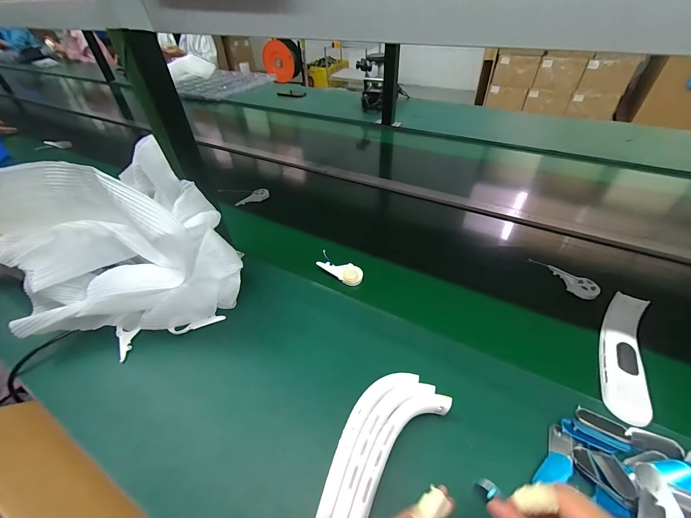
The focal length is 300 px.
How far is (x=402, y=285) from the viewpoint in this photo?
0.620 metres

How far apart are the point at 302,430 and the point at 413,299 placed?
308 mm

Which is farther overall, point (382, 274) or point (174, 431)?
point (382, 274)

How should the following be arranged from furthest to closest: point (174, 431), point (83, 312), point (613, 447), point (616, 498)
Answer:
point (83, 312)
point (174, 431)
point (613, 447)
point (616, 498)

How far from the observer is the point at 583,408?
408 mm

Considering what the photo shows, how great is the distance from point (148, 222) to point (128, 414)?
11.15 inches

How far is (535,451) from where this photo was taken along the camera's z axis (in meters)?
0.374

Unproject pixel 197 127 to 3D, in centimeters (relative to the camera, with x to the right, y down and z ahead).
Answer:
(-114.1, -101.2, 234.5)

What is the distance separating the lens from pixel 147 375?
48.8 cm

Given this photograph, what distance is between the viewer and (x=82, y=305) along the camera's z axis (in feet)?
1.570

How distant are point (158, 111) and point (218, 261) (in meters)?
0.243

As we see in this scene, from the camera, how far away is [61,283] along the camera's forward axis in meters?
0.510

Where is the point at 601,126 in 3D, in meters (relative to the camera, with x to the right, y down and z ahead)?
(1.683, -0.867, 2.001)

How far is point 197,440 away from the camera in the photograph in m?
0.409

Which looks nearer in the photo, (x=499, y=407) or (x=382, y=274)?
(x=499, y=407)

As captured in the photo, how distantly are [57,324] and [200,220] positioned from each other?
279 mm

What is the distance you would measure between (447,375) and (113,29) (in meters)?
0.645

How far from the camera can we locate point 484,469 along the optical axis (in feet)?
1.213

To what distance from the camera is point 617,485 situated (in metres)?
0.338

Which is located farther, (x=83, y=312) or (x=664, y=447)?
(x=83, y=312)

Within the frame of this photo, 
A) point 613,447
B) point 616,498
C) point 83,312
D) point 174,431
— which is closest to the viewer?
point 616,498

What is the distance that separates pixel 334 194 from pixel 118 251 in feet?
3.043

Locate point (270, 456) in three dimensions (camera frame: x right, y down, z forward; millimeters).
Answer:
(-97, 254, 391)
